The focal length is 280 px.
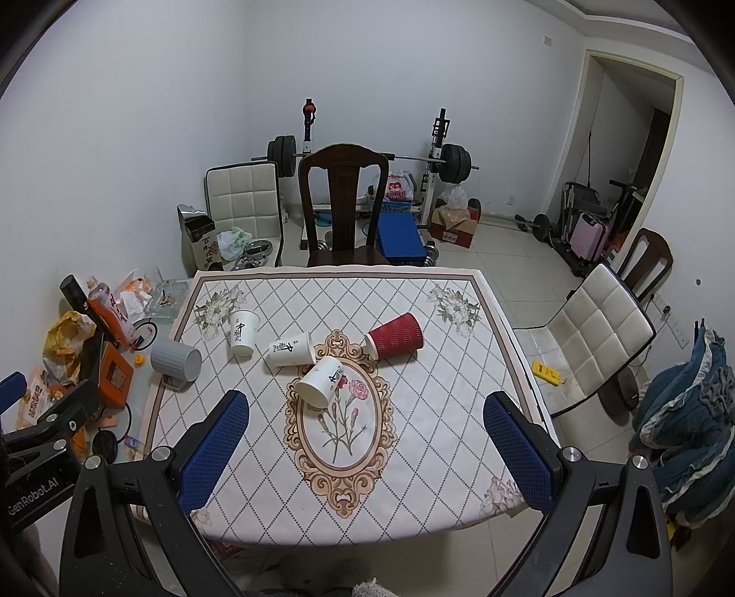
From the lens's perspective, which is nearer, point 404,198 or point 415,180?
point 404,198

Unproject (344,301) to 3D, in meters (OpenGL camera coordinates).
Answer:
(-0.054, 0.028, -0.738)

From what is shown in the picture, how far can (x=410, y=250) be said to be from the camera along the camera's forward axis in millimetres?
1801

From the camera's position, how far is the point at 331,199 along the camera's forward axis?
4.136ft

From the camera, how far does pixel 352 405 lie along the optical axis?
0.547 metres

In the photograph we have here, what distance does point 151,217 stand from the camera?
801mm

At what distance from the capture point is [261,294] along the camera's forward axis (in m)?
0.736

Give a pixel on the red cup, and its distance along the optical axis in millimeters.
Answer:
(395, 336), 590 millimeters

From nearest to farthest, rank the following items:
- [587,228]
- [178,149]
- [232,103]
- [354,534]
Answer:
[354,534] → [178,149] → [232,103] → [587,228]

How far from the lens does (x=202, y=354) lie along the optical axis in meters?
0.592

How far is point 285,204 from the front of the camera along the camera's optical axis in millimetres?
2354

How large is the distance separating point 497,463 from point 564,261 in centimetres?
274.7

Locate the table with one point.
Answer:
(414, 482)

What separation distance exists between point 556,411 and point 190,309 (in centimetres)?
127.9

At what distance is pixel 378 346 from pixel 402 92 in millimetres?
2133

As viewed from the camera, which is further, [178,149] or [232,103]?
[232,103]

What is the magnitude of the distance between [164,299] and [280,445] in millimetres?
559

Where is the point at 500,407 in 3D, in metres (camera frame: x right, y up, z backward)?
(0.055, -0.039, -0.102)

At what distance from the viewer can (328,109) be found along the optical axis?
1776 mm
